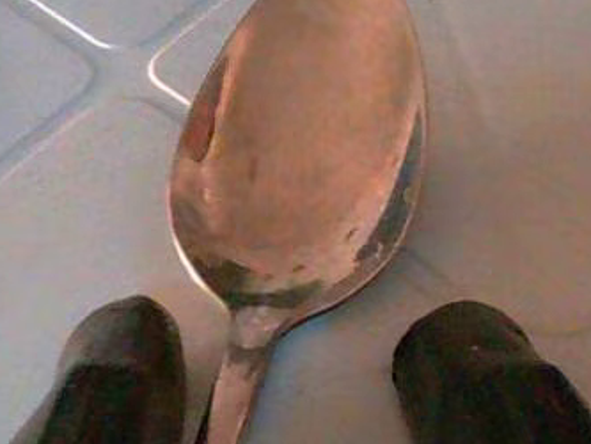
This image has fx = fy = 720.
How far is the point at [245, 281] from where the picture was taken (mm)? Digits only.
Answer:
112
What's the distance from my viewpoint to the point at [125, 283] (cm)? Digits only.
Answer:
11.4
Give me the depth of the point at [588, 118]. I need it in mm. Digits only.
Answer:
138
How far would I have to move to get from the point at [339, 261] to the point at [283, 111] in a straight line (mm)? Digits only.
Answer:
27
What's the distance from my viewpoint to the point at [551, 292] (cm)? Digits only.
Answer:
11.4
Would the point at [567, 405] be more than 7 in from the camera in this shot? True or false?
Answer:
False
